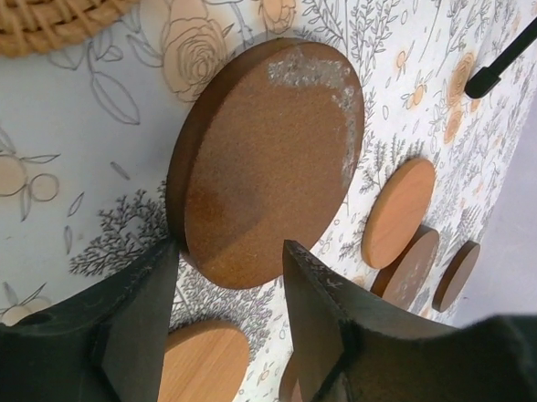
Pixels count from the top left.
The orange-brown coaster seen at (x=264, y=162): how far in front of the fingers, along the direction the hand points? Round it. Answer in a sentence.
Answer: The approach-axis offset between the TCP and the orange-brown coaster seen at (x=264, y=162) is 3cm.
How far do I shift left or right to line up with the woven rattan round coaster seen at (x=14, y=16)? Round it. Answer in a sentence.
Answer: The lateral shift required before the jaws line up with the woven rattan round coaster seen at (x=14, y=16) is 5cm left.
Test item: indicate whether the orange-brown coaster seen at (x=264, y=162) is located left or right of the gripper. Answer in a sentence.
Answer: To bring the tool in line with the orange-brown coaster seen at (x=264, y=162), nudge it right.
